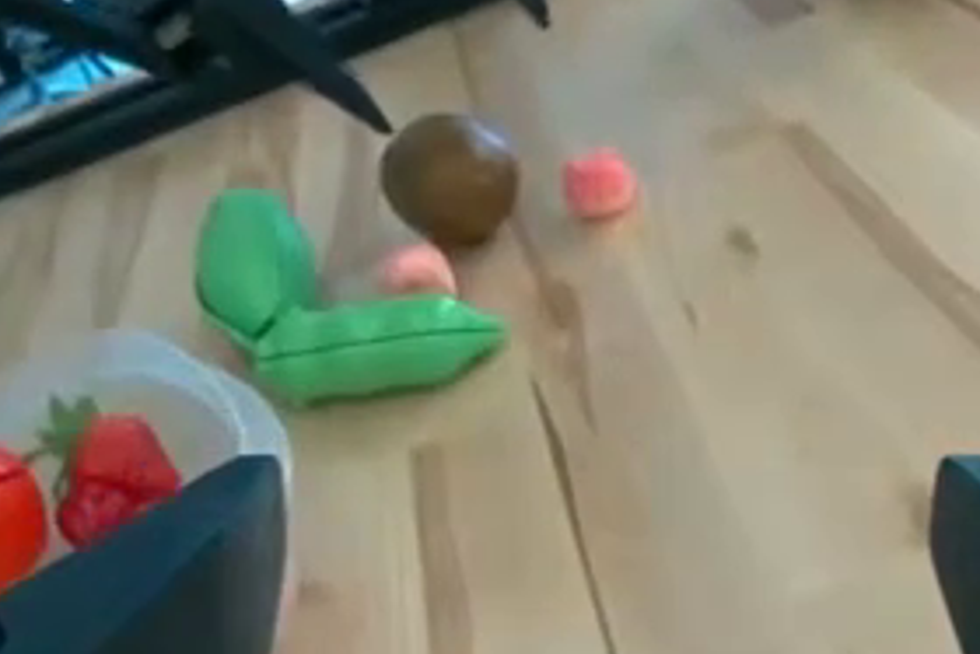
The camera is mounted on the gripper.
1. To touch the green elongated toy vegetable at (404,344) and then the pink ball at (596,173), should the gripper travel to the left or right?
right
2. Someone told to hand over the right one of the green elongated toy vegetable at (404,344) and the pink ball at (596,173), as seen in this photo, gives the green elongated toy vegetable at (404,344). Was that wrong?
yes
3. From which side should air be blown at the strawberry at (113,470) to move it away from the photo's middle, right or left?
right
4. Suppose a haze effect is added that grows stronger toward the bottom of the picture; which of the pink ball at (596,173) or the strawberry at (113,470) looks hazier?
the strawberry
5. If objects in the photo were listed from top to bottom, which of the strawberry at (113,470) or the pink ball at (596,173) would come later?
the strawberry
